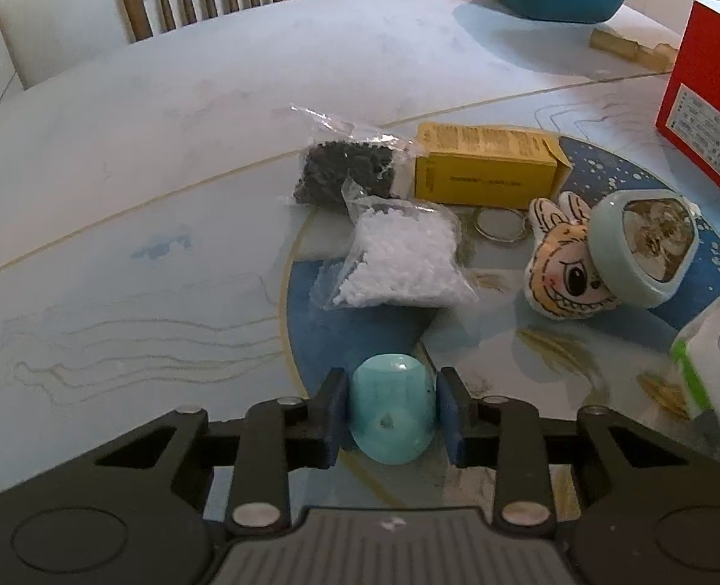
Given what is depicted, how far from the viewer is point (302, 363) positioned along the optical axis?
0.609 feet

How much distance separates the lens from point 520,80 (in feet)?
1.033

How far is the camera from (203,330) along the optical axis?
198mm

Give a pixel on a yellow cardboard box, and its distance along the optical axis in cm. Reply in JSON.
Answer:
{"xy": [486, 165], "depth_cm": 21.1}

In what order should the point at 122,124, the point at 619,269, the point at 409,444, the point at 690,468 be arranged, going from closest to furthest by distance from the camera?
the point at 690,468
the point at 409,444
the point at 619,269
the point at 122,124

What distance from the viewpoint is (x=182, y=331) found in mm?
198

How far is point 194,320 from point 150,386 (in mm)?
37

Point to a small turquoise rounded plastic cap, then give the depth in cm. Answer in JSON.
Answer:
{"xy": [392, 414], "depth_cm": 13.2}

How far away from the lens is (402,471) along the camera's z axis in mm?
155

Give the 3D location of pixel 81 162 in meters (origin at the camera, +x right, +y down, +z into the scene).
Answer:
(-0.205, -0.092, 0.285)

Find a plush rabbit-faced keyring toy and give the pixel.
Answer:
(566, 266)

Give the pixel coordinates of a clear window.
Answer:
(639, 245)

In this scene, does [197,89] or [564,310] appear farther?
[197,89]

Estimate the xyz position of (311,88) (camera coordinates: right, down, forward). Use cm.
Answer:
(-3.7, -15.0, 31.8)

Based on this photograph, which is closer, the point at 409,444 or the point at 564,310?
the point at 409,444

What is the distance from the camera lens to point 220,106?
1.016 ft

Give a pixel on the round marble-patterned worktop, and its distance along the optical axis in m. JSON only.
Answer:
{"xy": [90, 205], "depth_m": 0.255}

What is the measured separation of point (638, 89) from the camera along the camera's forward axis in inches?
12.18

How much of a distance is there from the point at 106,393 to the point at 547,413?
18.4cm

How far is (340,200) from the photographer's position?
8.75 inches

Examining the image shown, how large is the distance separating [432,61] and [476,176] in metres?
0.176

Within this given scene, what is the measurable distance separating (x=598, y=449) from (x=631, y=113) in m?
0.311
